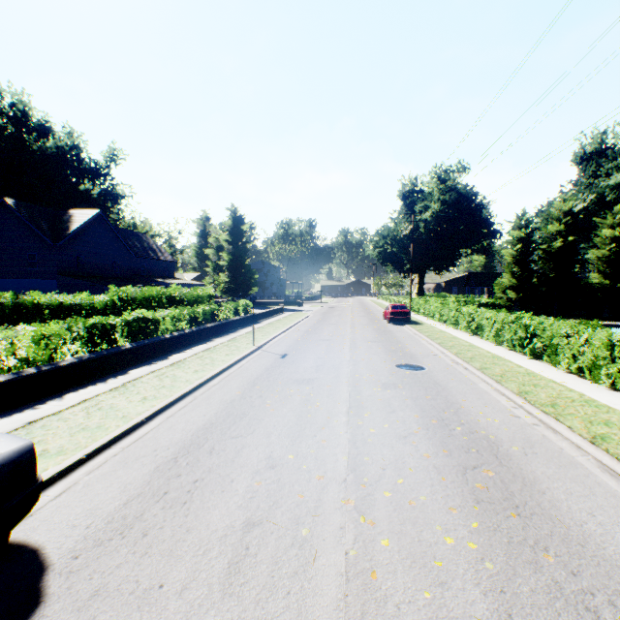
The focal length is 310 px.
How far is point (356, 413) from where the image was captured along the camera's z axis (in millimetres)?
7363

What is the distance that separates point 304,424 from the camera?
6.71 m

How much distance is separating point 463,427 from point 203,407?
6003 mm

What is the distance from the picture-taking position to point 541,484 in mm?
4738

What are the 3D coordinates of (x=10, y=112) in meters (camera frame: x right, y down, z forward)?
(-39.72, -26.11, 41.06)

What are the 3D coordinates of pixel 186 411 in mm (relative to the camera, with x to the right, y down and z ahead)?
(-2951, 2419, 7406)

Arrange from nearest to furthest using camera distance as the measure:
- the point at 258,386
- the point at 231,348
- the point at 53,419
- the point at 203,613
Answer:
the point at 203,613 → the point at 53,419 → the point at 258,386 → the point at 231,348

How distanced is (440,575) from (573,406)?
686 centimetres

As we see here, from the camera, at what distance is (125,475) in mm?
4871

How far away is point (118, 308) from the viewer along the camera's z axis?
21.0m

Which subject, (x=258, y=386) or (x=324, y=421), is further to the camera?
(x=258, y=386)

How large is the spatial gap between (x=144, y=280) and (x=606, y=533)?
4368 cm

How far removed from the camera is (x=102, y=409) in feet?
23.5

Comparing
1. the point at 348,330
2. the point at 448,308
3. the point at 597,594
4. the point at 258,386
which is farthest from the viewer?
the point at 448,308

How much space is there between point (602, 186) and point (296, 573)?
5985cm

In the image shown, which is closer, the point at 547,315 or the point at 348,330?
the point at 348,330

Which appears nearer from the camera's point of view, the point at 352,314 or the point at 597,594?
the point at 597,594

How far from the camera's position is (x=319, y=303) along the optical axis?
59438 millimetres

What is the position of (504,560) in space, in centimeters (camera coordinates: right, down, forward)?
(213, 274, 340)

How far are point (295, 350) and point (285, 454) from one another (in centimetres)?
933

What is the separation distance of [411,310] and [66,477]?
3903 cm

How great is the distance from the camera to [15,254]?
1186 inches

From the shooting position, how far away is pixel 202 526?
12.6 ft
